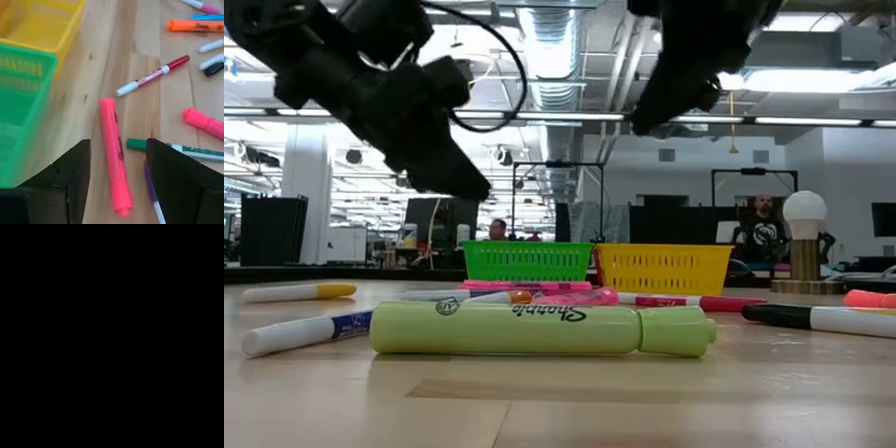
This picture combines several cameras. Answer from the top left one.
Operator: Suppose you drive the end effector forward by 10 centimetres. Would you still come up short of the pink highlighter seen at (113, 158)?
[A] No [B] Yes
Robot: A
